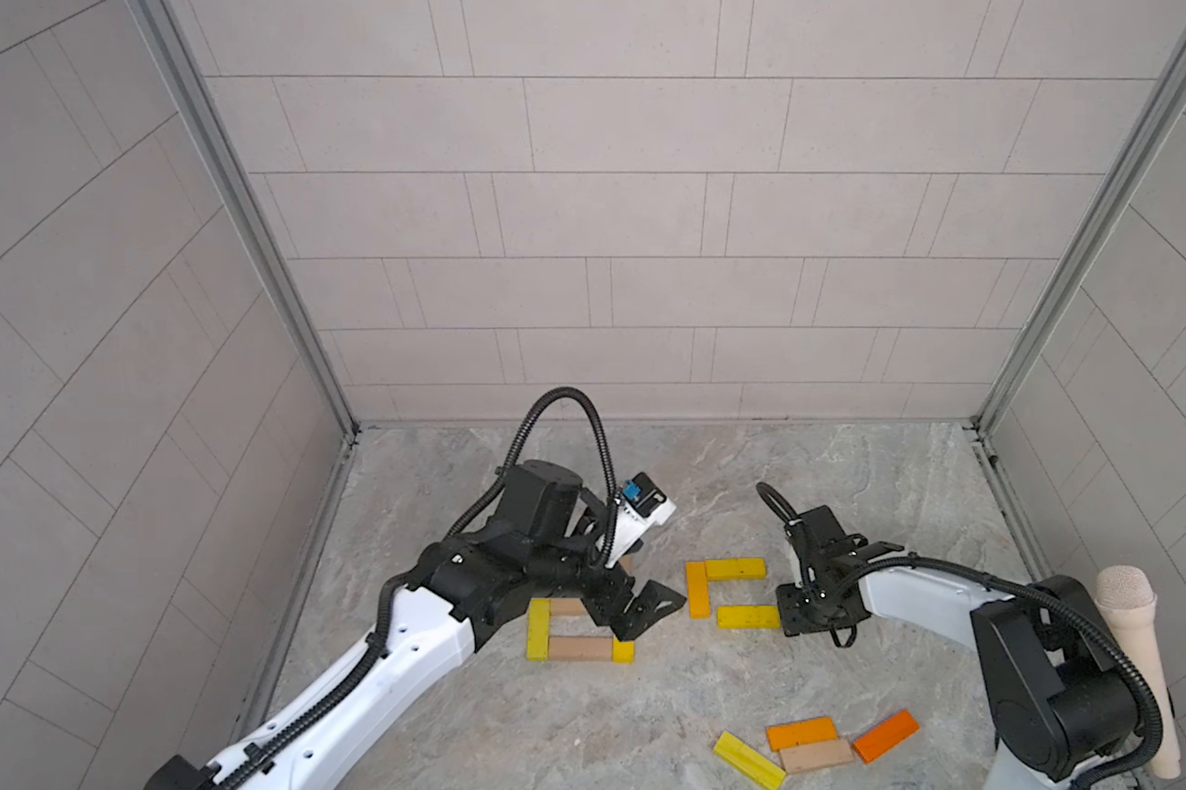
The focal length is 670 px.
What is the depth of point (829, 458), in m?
1.181
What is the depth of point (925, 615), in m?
0.627
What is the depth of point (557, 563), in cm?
62.3
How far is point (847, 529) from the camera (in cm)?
107.6
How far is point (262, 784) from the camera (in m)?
0.407
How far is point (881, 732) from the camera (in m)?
0.895
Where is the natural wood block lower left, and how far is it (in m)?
(564, 647), 0.943 m
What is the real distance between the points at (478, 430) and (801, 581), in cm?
69.0
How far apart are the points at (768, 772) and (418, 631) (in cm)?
51.7
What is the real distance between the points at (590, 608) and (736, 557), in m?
0.430
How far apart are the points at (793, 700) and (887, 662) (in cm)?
14.7
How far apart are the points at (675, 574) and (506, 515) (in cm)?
50.2
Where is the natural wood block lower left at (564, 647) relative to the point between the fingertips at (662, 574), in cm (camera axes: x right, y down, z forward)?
-13.2, 13.3, 20.4
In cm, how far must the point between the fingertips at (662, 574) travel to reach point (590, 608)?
10.5
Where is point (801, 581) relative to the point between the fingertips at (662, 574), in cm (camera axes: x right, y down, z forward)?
15.9, 1.2, 2.6
